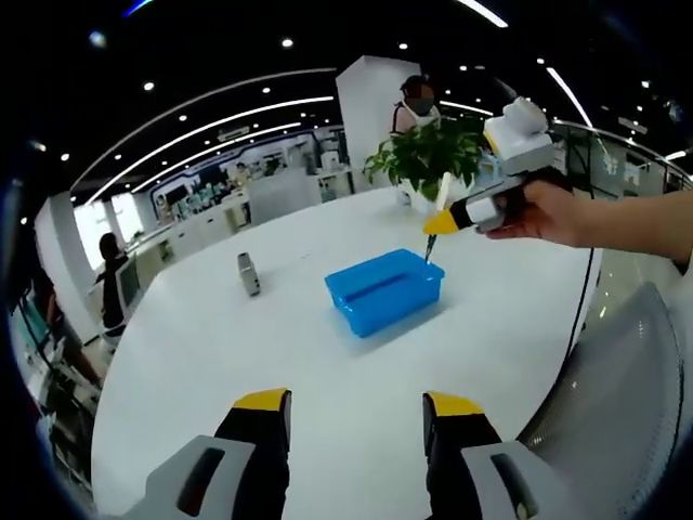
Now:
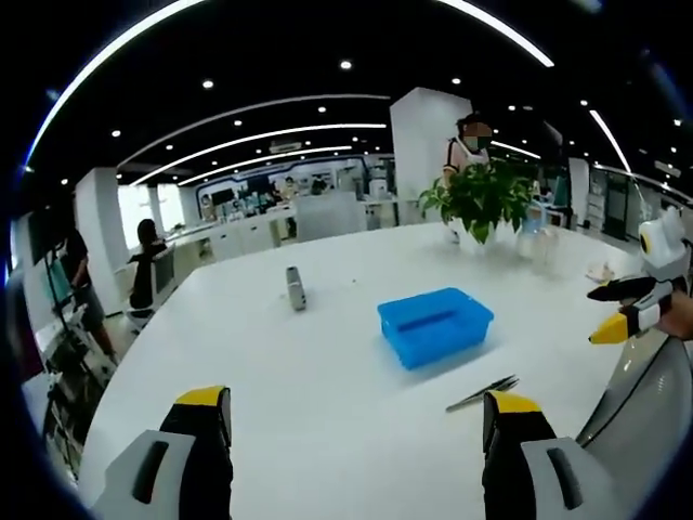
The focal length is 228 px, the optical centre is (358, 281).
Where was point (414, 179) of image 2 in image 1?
[365, 147]
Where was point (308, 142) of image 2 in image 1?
[255, 125]
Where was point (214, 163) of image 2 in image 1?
[164, 162]
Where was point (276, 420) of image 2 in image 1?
hidden
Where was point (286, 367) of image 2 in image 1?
[247, 354]
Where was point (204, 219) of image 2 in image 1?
[161, 221]
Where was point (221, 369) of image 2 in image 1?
[194, 370]
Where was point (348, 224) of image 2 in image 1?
[302, 201]
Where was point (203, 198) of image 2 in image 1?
[158, 200]
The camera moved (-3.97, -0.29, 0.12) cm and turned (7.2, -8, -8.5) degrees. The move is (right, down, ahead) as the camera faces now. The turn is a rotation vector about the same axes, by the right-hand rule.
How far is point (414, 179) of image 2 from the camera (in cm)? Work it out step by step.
Same point in image 1: (365, 147)
Lens distortion: too large to triangulate
Depth ≈ 327.3 cm
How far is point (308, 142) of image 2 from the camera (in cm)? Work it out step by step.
Same point in image 1: (255, 125)
Lens distortion: too large to triangulate
Depth ≈ 469.2 cm
